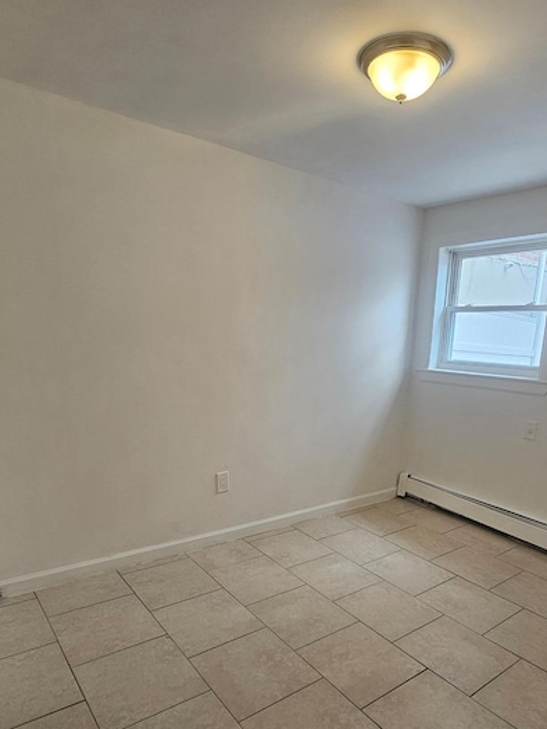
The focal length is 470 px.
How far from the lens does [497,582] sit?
251 centimetres

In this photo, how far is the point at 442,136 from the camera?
257 cm

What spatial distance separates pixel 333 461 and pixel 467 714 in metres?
2.14

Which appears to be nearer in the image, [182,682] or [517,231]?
[182,682]

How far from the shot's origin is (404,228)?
385 cm

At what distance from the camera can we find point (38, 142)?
2409 millimetres

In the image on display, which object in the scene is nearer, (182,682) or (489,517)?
(182,682)

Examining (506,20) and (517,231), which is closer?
(506,20)

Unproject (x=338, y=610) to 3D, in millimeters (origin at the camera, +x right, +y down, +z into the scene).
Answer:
(333, 1268, 2217)

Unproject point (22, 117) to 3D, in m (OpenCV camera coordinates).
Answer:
(-1.09, -1.04, 2.37)

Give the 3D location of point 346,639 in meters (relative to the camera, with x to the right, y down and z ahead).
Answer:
(0.34, 1.28, 1.98)

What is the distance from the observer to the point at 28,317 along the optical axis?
7.89ft

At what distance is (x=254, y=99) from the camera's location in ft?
7.64

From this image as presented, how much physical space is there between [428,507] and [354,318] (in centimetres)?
167

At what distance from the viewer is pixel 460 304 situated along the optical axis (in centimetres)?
381

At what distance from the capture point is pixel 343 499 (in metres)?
3.66

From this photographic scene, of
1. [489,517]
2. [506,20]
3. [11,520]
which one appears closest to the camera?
[506,20]

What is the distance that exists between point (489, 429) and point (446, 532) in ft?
2.72

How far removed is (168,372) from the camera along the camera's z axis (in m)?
2.81

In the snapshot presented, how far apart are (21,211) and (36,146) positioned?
0.30m

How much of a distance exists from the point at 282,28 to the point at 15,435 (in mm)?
2052

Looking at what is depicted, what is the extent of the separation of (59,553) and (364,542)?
1.89 metres

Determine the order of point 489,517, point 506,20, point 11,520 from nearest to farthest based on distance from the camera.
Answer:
point 506,20 < point 11,520 < point 489,517
